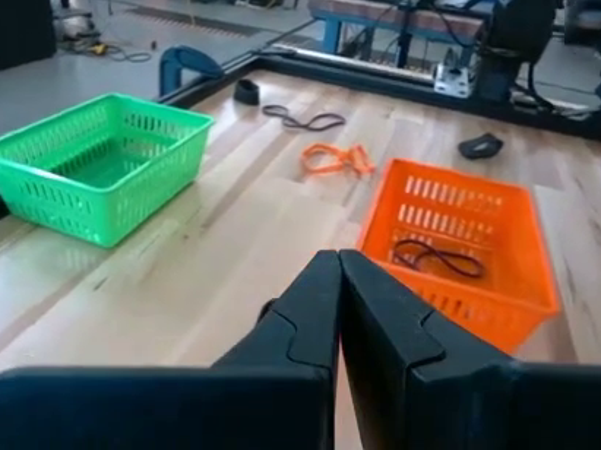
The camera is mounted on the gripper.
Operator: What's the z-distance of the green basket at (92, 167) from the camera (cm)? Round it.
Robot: 42 cm
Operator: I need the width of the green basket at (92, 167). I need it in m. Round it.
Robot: 0.16 m
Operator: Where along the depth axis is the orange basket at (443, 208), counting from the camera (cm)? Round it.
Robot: 39 cm
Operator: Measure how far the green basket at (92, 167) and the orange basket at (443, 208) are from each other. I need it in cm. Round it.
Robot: 31 cm
